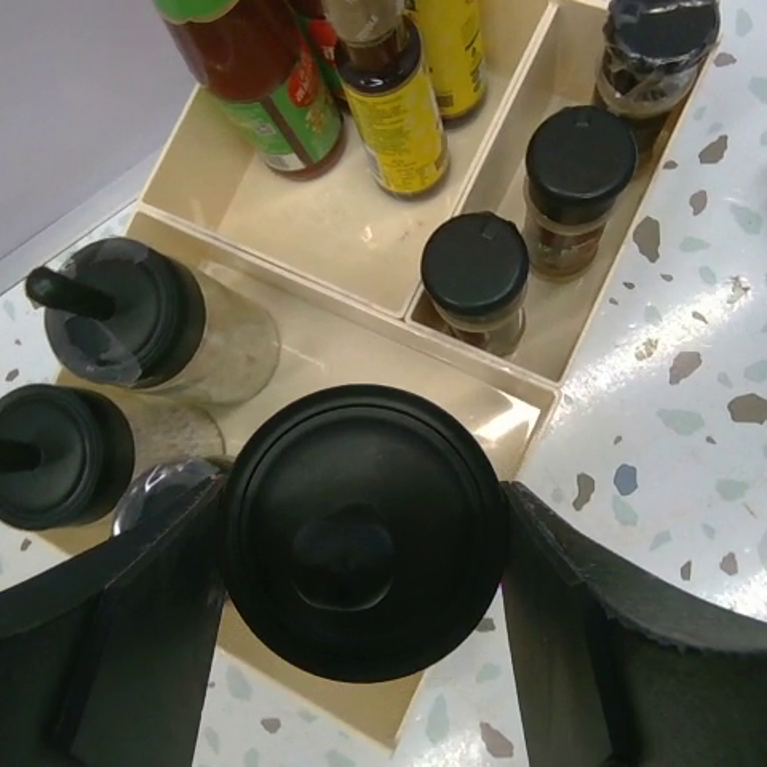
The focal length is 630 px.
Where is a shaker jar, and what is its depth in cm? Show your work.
Location: (136, 320)
Endpoints: (120, 386), (181, 263)
Size in pixels = sqrt((181 - 120)**2 + (386 - 263)**2) = 137 px
True size ~ 5.7 cm
Depth = focal length * true size / size in pixels = 630 * 5.7 / 137 = 26.2 cm
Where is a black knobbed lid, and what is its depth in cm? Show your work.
Location: (363, 502)
Endpoints: (365, 385), (365, 681)
Size in pixels = 681 - 385 = 296 px
True size ~ 5.9 cm
Depth = focal length * true size / size in pixels = 630 * 5.9 / 296 = 12.6 cm
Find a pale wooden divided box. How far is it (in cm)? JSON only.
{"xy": [323, 251], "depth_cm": 35.9}
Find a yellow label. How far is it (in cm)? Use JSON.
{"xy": [448, 24], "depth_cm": 27.4}
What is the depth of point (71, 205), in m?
0.415
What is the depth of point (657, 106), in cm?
25.8
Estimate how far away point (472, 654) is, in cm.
32.3
